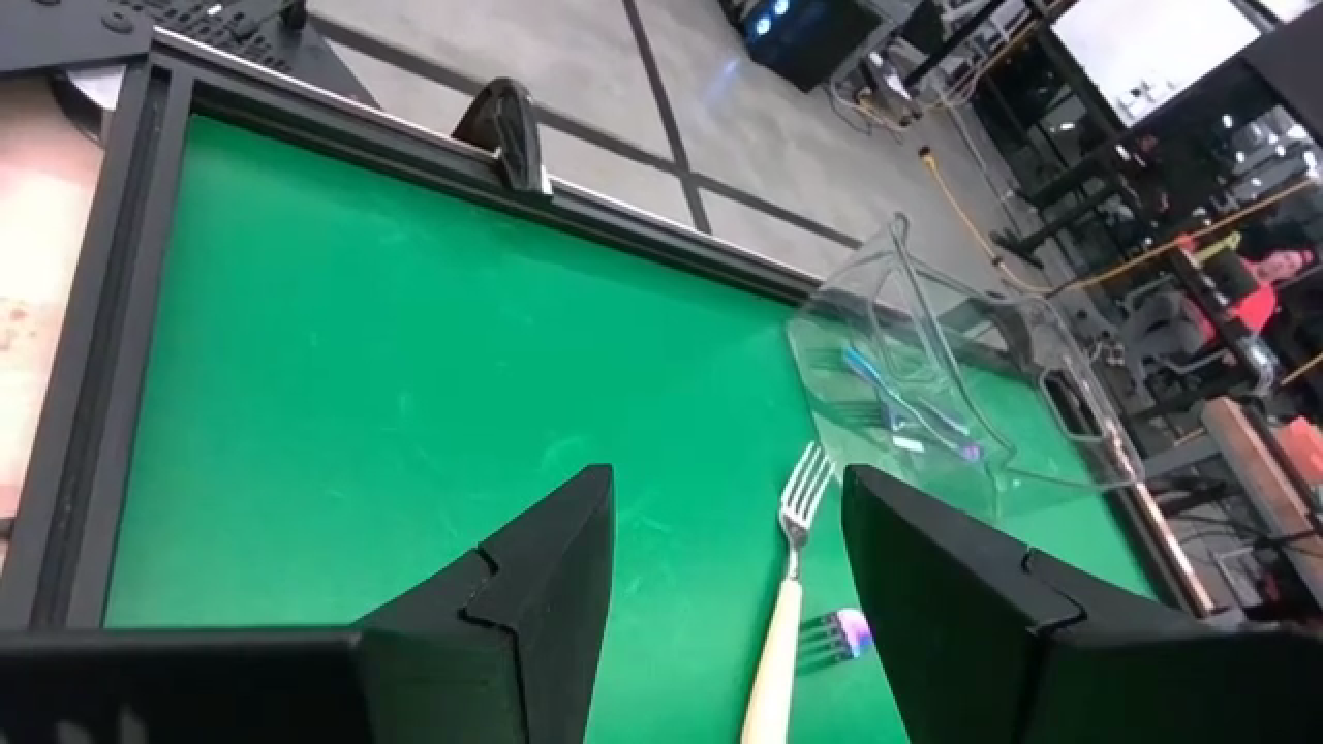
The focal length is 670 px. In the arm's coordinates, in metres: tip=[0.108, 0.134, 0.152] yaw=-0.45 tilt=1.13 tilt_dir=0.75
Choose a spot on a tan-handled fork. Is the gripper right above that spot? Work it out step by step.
Tan-handled fork: at (801, 497)
Where the gripper would land: (391, 683)
Offset right in the picture ~ 0.205 m
Offset up in the picture ~ 0.130 m
Picture right, in the arm's axes = (cos(yaw), sin(yaw)) = (cos(-0.45), sin(-0.45)) = (0.900, -0.435)
Picture up, in the arm's axes = (-sin(yaw), cos(yaw)) = (0.435, 0.900)
Move = offset right * picture right + offset up * picture up = 0.205 * (0.900, -0.435) + 0.130 * (0.435, 0.900) = (0.241, 0.028) m
New position = tip + move = (0.108, 0.134) + (0.241, 0.028) = (0.349, 0.162) m
Distance to move = sqrt(0.241**2 + 0.028**2) = 0.243 m
Lined up (within 0.02 m)? 0.243 >= 0.02, so no
